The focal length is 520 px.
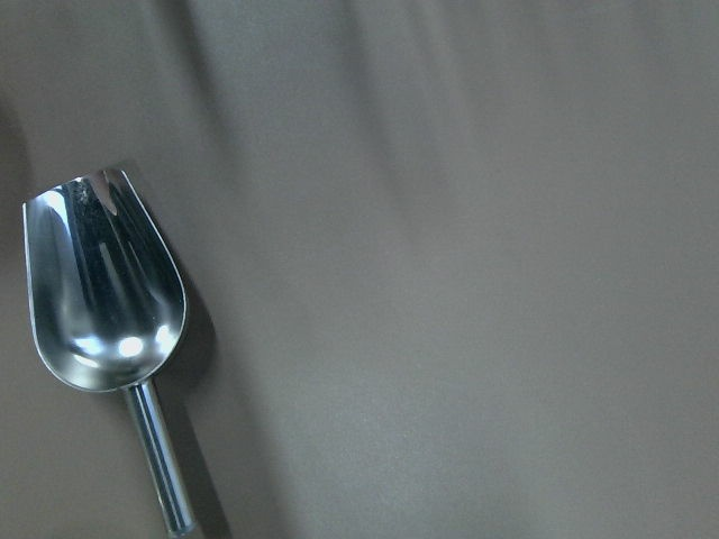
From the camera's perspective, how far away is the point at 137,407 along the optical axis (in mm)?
317

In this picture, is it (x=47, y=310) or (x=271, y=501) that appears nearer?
(x=47, y=310)

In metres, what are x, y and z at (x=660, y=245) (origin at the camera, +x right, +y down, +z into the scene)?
(0.214, -0.016, 0.372)

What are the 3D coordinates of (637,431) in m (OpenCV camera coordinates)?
(0.201, 0.119, 0.376)

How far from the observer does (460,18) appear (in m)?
0.361

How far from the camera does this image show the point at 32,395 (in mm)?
360

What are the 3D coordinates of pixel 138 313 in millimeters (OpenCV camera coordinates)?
(-144, 30, 336)

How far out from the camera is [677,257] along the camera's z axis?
1.222ft

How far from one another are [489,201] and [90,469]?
13.31 inches

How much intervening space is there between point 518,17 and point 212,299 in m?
0.290

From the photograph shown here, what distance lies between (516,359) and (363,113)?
0.672 ft

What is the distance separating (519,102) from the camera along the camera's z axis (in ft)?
1.196

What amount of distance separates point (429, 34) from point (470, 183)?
0.107 meters

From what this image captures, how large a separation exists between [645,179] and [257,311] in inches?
11.43

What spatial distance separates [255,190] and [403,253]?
0.368ft

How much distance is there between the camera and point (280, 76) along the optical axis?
35.8cm

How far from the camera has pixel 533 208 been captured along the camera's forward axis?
0.368m

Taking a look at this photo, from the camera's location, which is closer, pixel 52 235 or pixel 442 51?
pixel 52 235

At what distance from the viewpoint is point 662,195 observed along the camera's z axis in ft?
1.215

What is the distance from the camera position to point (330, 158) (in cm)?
36.2
